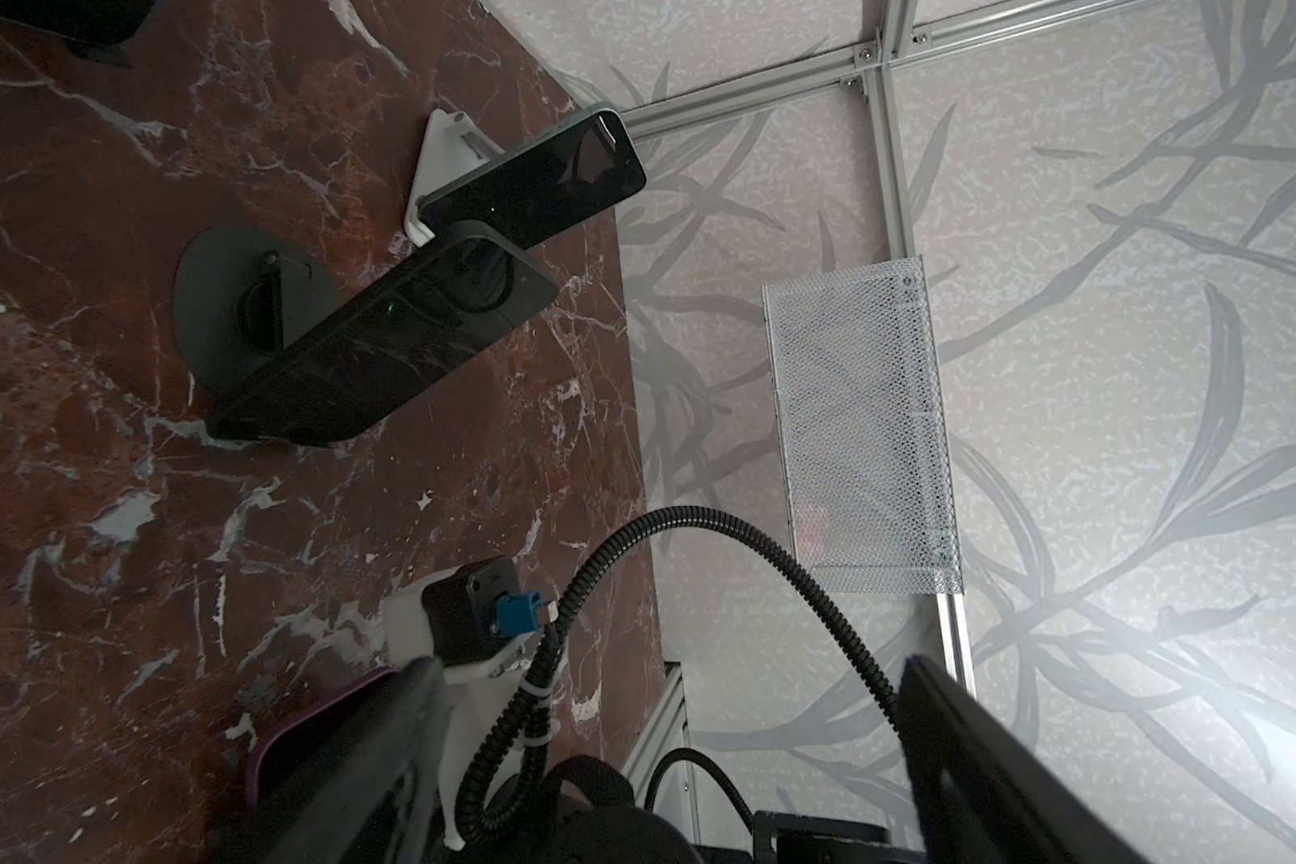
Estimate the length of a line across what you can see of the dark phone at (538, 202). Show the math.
Actual size ≈ 6.4 cm
Edge pixels: (511, 153), (555, 233)
Size in the image = √((555 - 511)² + (233 - 153)²) = 91 px
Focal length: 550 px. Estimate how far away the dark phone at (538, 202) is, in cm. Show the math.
Depth = focal length · actual size / size in the image = 550 · 6.4 / 91 = 38.7 cm
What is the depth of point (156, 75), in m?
0.239
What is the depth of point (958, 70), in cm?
68.5
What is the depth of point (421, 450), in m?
0.363
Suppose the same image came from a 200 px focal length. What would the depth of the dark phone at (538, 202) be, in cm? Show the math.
Depth = focal length · actual size / size in the image = 200 · 6.4 / 91 = 14.1 cm
